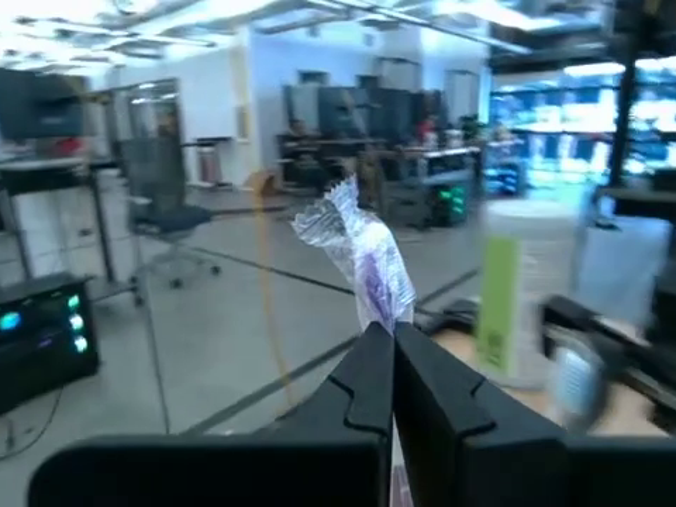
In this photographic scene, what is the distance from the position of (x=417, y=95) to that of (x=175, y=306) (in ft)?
12.143

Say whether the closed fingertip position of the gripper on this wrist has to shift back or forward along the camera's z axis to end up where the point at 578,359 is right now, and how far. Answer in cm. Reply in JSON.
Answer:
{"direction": "forward", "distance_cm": 17.0}

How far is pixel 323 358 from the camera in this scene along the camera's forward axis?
2.299 metres

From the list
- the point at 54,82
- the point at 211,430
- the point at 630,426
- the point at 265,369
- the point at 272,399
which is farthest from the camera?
the point at 54,82

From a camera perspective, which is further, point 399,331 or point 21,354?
point 21,354

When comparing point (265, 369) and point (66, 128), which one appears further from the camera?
point (66, 128)

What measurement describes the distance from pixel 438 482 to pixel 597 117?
570.0 cm

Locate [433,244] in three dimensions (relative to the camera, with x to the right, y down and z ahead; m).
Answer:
(0.919, -0.088, 4.399)

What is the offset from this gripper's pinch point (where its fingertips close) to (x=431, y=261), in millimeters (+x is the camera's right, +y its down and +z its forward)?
(780, 46, 3739)

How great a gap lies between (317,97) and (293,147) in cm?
61.6

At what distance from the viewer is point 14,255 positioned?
2849mm

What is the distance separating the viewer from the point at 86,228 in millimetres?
3077

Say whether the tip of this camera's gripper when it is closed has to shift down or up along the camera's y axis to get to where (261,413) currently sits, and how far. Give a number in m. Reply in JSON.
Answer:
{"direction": "down", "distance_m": 0.635}

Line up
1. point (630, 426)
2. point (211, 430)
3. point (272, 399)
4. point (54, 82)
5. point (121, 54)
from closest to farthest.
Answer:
1. point (630, 426)
2. point (211, 430)
3. point (272, 399)
4. point (54, 82)
5. point (121, 54)

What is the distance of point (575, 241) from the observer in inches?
19.58

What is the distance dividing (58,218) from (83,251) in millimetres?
320

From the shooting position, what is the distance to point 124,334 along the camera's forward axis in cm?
262.3

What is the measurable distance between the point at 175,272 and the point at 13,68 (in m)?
1.787

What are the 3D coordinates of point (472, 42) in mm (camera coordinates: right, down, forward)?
(1595, -2497, 5375)

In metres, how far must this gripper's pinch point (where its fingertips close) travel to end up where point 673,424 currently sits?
0.263

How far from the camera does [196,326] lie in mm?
2728

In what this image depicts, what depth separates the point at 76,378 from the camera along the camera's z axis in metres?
2.175

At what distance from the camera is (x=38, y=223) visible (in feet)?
9.840

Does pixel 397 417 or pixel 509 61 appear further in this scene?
pixel 509 61

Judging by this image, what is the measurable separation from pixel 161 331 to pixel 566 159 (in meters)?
4.380

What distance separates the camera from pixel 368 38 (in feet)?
17.731

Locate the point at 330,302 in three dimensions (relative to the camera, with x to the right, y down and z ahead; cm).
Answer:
(-5.1, 32.5, 304.8)
